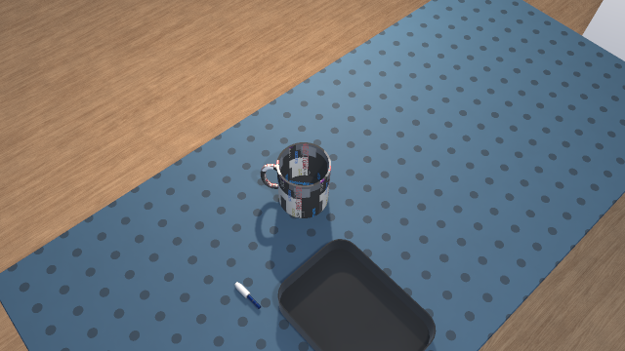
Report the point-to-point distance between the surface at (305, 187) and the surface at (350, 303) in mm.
roughly 208 mm
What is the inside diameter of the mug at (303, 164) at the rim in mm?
roughly 87 mm
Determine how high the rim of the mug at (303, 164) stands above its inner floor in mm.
roughly 102 mm
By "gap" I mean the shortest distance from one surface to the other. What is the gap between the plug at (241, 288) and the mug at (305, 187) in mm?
roughly 159 mm
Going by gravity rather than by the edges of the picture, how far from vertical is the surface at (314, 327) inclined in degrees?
roughly 90 degrees
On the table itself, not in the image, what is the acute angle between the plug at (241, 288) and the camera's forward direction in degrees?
roughly 47 degrees
